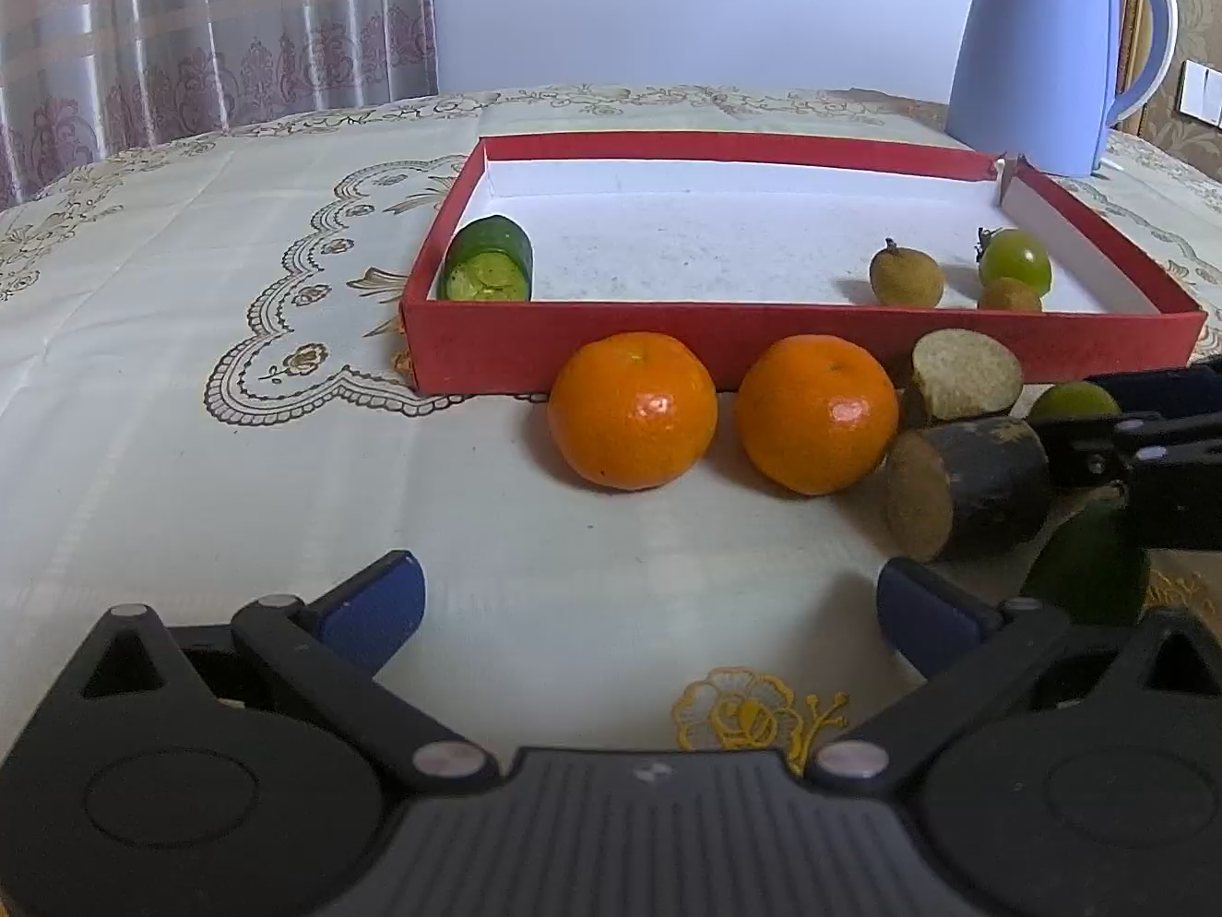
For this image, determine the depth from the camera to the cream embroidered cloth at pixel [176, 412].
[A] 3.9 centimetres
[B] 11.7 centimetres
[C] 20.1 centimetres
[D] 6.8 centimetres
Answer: C
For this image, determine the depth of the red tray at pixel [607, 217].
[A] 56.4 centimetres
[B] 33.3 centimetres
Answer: B
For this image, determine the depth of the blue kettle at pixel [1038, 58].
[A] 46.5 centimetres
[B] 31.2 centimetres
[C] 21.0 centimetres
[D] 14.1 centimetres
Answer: A
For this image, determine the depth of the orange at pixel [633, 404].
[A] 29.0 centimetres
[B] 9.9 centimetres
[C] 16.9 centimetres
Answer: C
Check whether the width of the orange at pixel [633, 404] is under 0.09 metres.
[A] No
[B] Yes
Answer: B
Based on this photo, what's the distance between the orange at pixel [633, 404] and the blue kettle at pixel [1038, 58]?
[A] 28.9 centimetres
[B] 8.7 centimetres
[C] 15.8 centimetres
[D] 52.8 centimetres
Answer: D
